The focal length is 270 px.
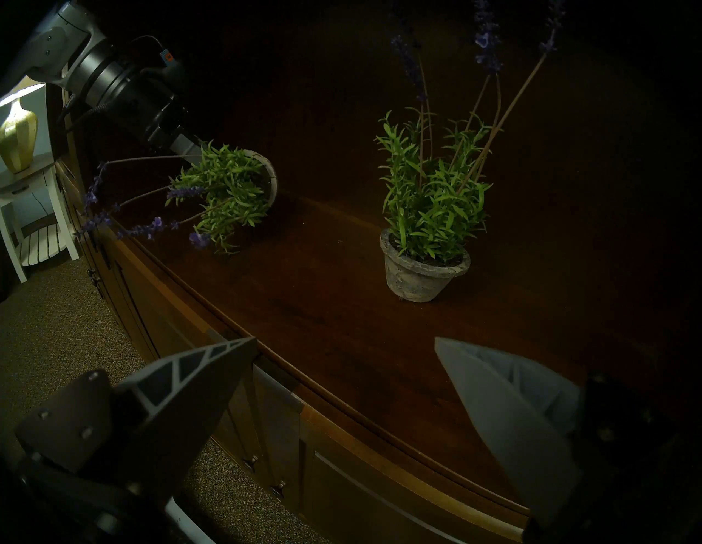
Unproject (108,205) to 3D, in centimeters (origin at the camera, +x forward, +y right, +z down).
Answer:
(39.3, -40.7, -11.0)

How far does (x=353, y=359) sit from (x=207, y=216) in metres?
0.227

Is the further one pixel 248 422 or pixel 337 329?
pixel 248 422

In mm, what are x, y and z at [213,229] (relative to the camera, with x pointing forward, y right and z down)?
(302, -156, -47)

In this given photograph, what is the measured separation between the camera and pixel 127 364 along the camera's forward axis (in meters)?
0.938

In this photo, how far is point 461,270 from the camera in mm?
264

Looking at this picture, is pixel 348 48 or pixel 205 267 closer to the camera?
pixel 205 267

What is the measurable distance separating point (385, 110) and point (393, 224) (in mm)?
201

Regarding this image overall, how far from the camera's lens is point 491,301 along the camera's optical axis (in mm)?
320

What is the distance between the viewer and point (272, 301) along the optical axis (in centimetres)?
27.7

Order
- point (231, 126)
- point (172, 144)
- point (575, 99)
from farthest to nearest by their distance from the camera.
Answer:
point (231, 126), point (172, 144), point (575, 99)

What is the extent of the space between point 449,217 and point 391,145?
76mm

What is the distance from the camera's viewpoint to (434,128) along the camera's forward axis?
33.0 cm

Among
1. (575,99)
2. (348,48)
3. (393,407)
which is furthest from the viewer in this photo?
(348,48)

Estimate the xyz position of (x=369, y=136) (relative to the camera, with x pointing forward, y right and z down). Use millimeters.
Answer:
(383, 34, -198)

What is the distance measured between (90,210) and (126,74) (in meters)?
0.253

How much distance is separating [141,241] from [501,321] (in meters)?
0.469

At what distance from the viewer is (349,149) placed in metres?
0.411

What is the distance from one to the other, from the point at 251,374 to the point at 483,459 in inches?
7.81

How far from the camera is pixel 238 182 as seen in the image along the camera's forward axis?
0.300 m

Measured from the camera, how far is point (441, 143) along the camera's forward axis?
33.4cm

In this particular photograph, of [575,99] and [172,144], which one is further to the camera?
[172,144]

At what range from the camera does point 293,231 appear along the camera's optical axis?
39.6 cm
